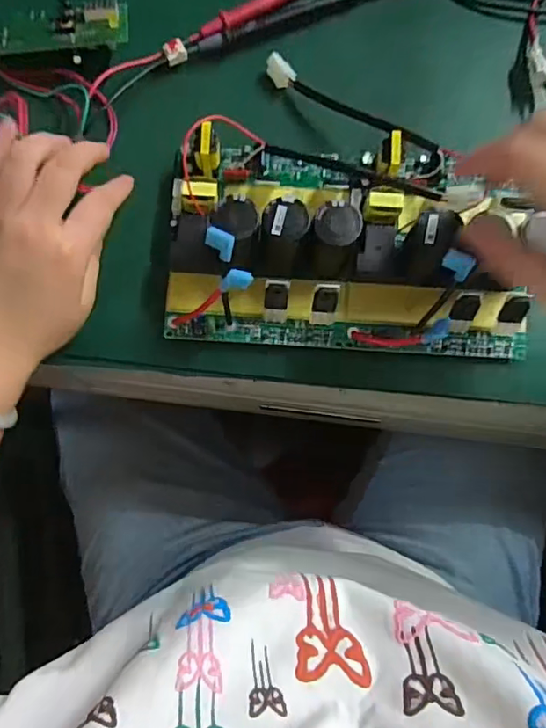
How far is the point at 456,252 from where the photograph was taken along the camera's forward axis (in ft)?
1.048

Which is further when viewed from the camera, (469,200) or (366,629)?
(469,200)

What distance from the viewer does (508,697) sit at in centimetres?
24.2

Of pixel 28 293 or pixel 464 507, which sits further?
pixel 464 507

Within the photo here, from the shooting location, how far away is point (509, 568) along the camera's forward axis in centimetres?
48.8

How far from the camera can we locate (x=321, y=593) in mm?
303

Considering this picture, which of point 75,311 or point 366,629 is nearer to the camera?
point 366,629

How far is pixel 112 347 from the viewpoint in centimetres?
36.5

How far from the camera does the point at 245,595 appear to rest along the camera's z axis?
0.955 ft

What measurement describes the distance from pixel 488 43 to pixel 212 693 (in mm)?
466

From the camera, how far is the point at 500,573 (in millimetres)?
481

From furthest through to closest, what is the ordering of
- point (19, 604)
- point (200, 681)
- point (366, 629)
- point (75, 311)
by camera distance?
1. point (19, 604)
2. point (75, 311)
3. point (366, 629)
4. point (200, 681)

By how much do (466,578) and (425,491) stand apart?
0.087m

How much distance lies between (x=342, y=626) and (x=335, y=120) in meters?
0.340

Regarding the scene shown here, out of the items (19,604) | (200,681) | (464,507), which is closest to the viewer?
(200,681)

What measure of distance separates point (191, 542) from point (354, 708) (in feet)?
0.890

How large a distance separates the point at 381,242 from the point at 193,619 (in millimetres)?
260

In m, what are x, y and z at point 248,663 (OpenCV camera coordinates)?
(-0.013, 0.154, 0.257)

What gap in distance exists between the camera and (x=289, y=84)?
39.9cm

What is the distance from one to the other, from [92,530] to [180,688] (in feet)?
1.076

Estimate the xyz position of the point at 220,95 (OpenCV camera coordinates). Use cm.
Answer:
(-3.8, -18.7, 39.4)

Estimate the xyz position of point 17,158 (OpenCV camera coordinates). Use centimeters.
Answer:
(-14.6, -11.5, 30.7)

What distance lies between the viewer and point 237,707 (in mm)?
237
